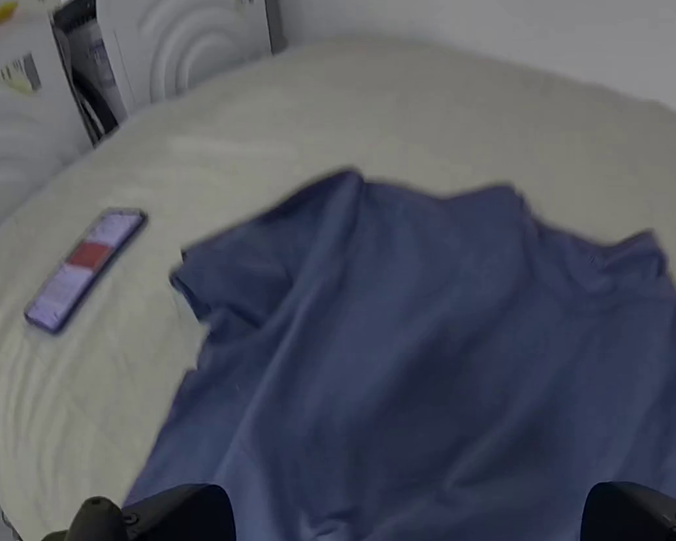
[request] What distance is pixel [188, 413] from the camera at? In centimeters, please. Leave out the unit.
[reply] 21.6
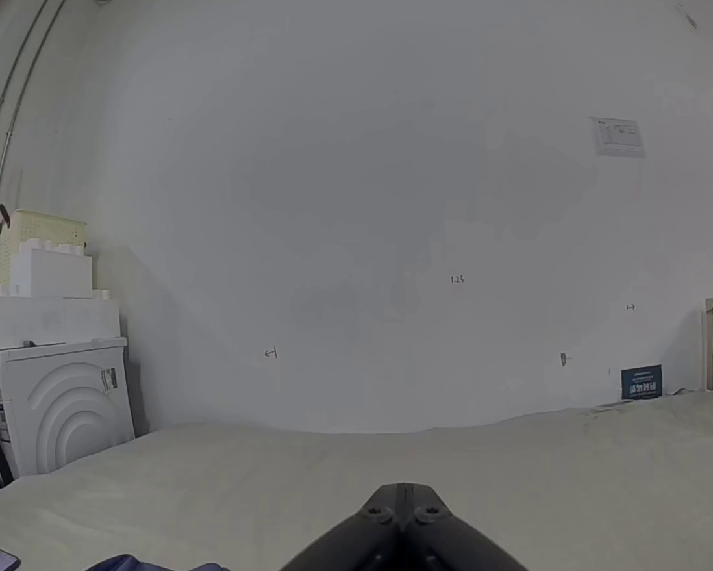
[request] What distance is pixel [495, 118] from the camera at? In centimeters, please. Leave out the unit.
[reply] 116.3
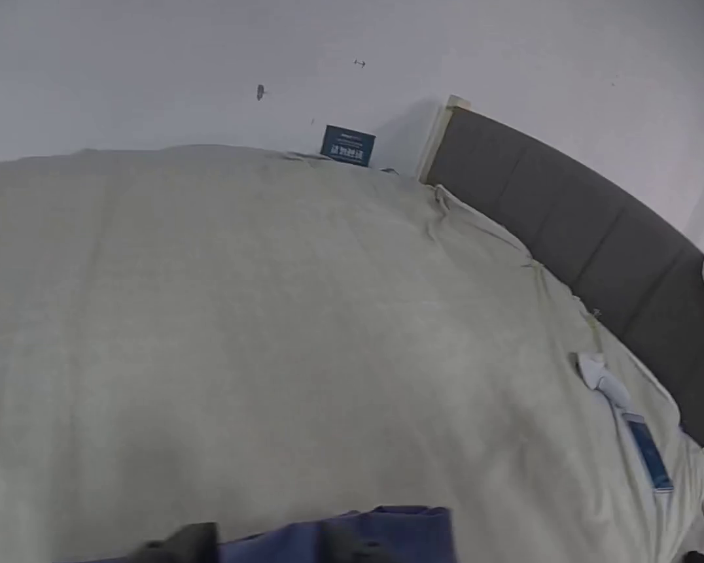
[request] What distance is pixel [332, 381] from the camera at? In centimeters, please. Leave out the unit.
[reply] 34.4
